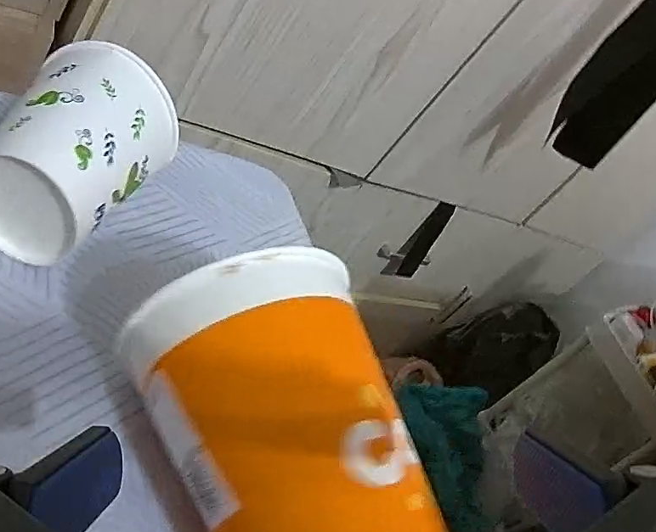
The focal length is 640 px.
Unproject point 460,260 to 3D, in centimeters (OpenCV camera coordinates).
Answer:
(21.7, -0.9, 102.7)

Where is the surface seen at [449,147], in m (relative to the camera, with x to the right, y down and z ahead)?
(0.154, -0.151, 0.783)

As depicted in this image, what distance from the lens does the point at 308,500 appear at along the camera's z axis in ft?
0.552

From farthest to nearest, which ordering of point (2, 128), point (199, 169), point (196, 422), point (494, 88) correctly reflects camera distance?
1. point (494, 88)
2. point (199, 169)
3. point (2, 128)
4. point (196, 422)

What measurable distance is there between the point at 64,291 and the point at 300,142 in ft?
1.600

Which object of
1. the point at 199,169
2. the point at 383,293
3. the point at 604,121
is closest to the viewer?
the point at 199,169

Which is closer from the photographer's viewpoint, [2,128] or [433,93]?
[2,128]

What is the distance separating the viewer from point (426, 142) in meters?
0.758

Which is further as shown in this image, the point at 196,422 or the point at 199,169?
the point at 199,169

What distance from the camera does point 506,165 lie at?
85.5cm

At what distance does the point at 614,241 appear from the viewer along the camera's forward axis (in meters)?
1.204

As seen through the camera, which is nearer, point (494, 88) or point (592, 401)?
point (494, 88)

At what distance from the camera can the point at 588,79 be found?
64.2 centimetres

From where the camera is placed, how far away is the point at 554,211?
1021 mm

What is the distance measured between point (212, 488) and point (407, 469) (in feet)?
0.192

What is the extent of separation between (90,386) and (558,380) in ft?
2.846

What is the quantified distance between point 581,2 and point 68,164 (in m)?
0.638

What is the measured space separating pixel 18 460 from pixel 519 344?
1105mm

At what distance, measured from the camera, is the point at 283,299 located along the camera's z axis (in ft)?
0.591

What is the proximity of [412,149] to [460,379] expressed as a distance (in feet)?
1.801

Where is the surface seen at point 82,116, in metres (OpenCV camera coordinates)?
(-0.091, -0.056, 0.219)

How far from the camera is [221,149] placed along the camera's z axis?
2.167 ft

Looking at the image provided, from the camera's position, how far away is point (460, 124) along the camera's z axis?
2.462 ft
